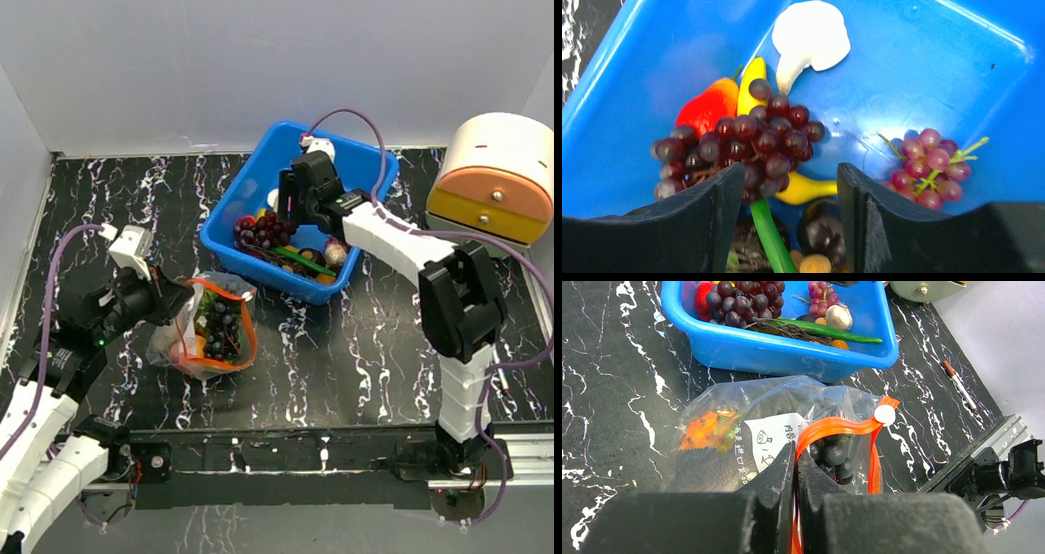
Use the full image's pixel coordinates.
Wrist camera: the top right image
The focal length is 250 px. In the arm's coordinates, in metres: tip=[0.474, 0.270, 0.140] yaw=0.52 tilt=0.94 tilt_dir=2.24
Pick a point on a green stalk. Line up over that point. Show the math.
Green stalk: at (767, 233)
Where the gripper would land: (807, 162)
Gap right in the image: about -0.029 m
Gap up in the image: about -0.057 m
Image right, in the arm's axes = (cos(yaw), sin(yaw)) = (cos(0.52), sin(0.52)) = (0.868, 0.497)
Image up, in the arm's axes = (-sin(yaw), cos(yaw)) = (-0.497, 0.868)
Move = gap right * image right + gap up * image up = -0.029 * (0.868, 0.497) + (-0.057) * (-0.497, 0.868) = (0.003, -0.064) m
New position = tip + move = (0.474, 0.270) + (0.003, -0.064) = (0.477, 0.206) m
Length of the move = sqrt(0.003^2 + (-0.064)^2) = 0.064 m
Lined up already (within 0.02 m)? 0.064 >= 0.02, so no
